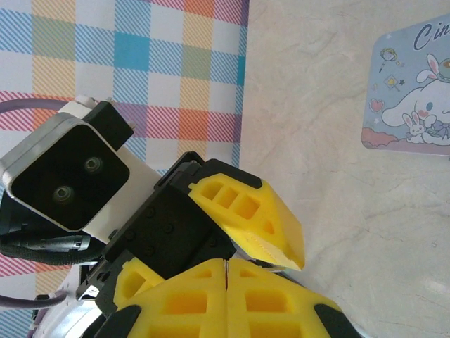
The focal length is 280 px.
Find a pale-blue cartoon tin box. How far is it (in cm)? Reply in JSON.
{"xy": [406, 113], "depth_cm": 28.4}
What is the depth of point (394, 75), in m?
0.297
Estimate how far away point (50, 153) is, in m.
0.112
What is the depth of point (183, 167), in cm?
16.5
